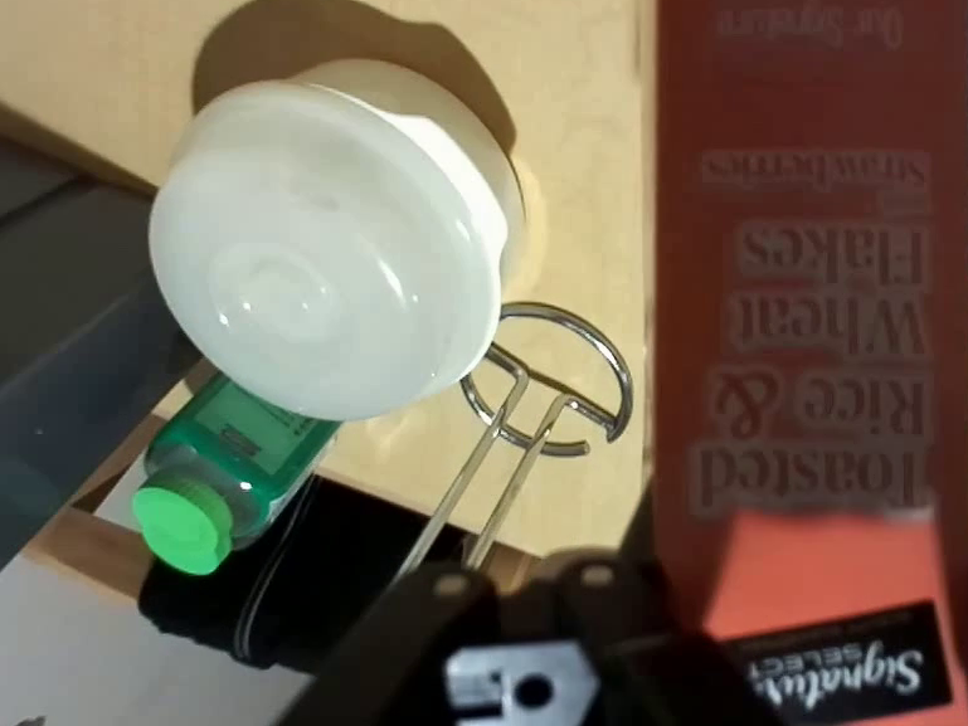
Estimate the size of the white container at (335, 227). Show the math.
Real size ≈ 20.8 cm
Edge pixels: (285, 406), (381, 63)
Apparent size = √((381 − 285)² + (406 − 63)²) = 356 px
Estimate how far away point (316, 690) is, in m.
0.100
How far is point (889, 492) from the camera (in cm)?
12.6
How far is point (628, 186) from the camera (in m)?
0.565
